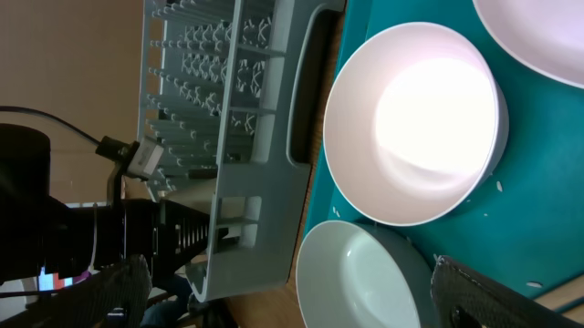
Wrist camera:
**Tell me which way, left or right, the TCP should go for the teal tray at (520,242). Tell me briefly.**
Compared with the jaws, the teal tray at (520,242) is off to the right.

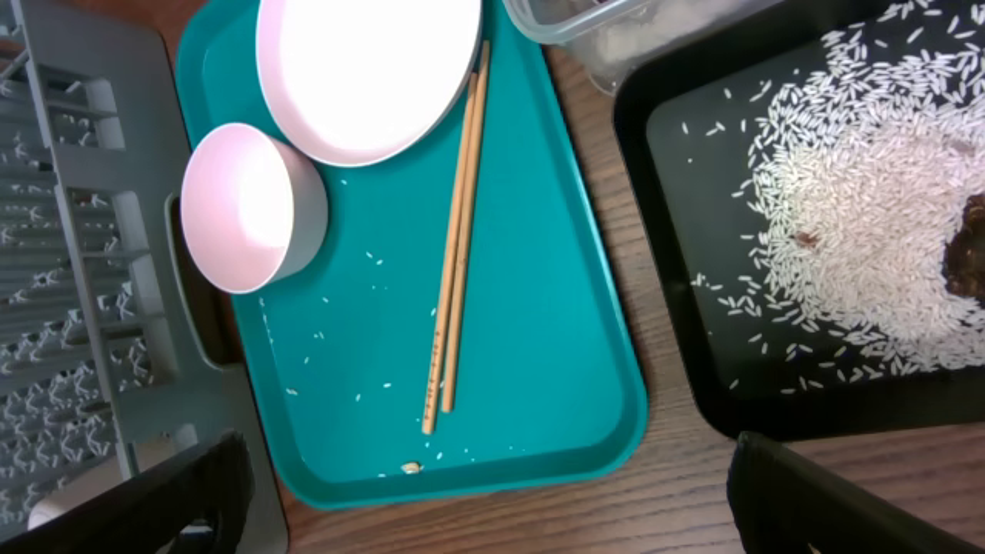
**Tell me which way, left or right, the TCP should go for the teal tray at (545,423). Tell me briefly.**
Compared with the jaws, the teal tray at (545,423) is off to the right.

